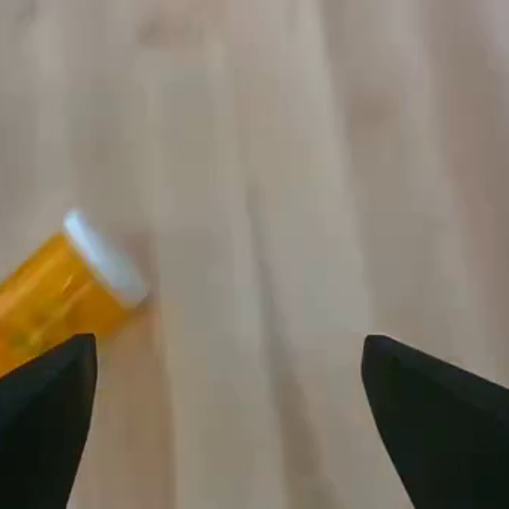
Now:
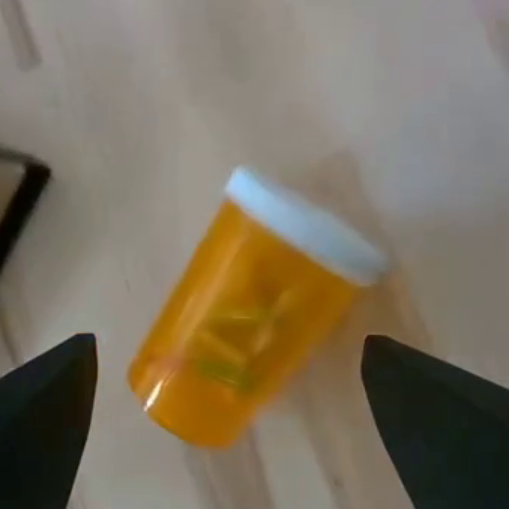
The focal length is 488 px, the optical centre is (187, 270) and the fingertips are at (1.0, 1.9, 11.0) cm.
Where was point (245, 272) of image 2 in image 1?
[56, 277]
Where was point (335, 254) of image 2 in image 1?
[116, 281]
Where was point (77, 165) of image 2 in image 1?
out of view
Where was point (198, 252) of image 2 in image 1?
[31, 257]
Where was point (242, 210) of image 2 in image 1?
[66, 240]
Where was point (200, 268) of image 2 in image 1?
[30, 268]
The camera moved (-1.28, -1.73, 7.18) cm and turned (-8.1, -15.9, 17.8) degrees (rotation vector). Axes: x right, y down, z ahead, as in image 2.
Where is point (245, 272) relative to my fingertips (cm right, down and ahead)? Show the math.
Same point in image 1: (56, 277)
Lens distortion: small
Without the rotation = (56, 277) rotated by (8.1, 15.9, -17.8) degrees = (190, 227)
Shift in x = 190 - 245 = -55 px
Pixels from centre = 190 - 187 = 3 px
Depth = (focal length * move right - pixels from centre * move ahead) / shift = (488 * (-1.28) - 3 * 7.18) / (-55) = (-624.64 - 21.54) / (-55) = -646.18 / (-55) = 11.7 cm
Right of the camera = (x - centre x) * depth / focal length = (245 - 187) * 11.7 / 488 = 1.4 cm
Down from the camera = (y - centre y) * depth / focal length = (272 - 270) * 11.7 / 488 = 0.0 cm
From the fingertips = (right, down, depth) - fingertips = (1.4, 0.0, 11.7) - (1.0, 1.9, 11.0) = (0.4, -1.9, 0.7) cm
Between the fingers? maybe
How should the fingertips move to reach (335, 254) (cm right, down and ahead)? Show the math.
Same point in image 1: (116, 281)
Lens distortion: small
Without the rotation = (116, 281) rotated by (8.1, 15.9, -17.8) degrees = (246, 213)
Shift in x = 246 - 335 = -89 px
Pixels from centre = 246 - 187 = 59 px
Depth = (focal length * move right - pixels from centre * move ahead) / shift = (488 * (-1.28) - 59 * 7.18) / (-89) = (-624.64 - 423.62) / (-89) = -1048.26 / (-89) = 11.8 cm
Right of the camera = (x - centre x) * depth / focal length = (335 - 187) * 11.8 / 488 = 3.6 cm
Down from the camera = (y - centre y) * depth / focal length = (254 - 270) * 11.8 / 488 = -0.4 cm
From the fingertips = (right, down, depth) - fingertips = (3.6, -0.4, 11.8) - (1.0, 1.9, 11.0) = (2.6, -2.3, 0.8) cm
Between the fingers? no
